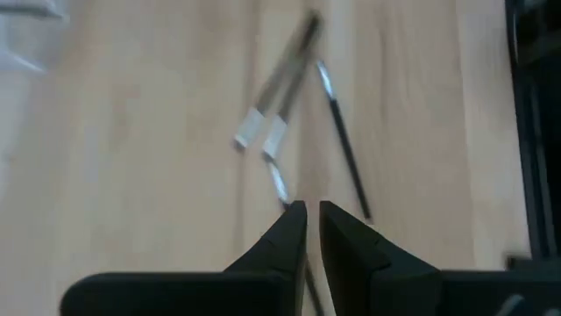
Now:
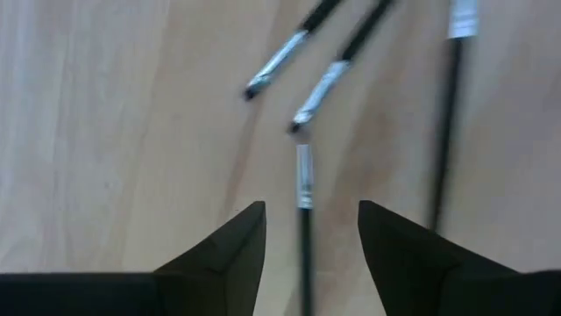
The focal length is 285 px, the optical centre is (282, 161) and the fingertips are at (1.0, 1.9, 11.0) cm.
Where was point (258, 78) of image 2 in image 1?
[240, 134]
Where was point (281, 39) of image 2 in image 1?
[245, 113]
